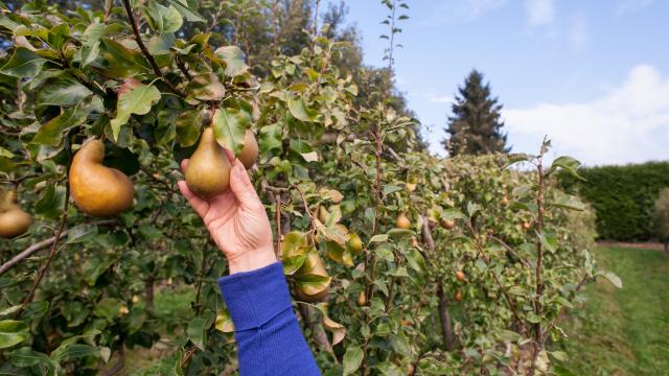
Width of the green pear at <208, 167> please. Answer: around 0.057 m
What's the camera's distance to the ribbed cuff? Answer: around 0.637 m
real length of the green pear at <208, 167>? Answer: around 0.090 m
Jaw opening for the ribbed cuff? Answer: around 0.087 m
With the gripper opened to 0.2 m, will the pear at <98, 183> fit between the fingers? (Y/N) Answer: Y
